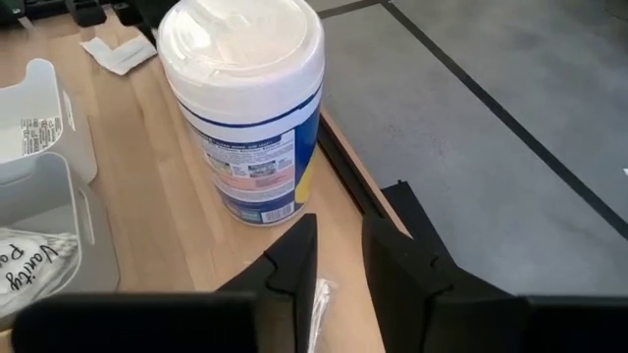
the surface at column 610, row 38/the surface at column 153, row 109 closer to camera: The surface at column 153, row 109
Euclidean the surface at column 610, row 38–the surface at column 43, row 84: 2.79 m
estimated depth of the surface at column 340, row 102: 1.59 m
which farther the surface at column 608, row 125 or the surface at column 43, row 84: The surface at column 608, row 125
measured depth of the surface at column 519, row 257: 1.24 m
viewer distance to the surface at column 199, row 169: 0.39 m
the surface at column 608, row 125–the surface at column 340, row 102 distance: 1.38 m
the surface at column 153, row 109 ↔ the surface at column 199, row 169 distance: 0.12 m
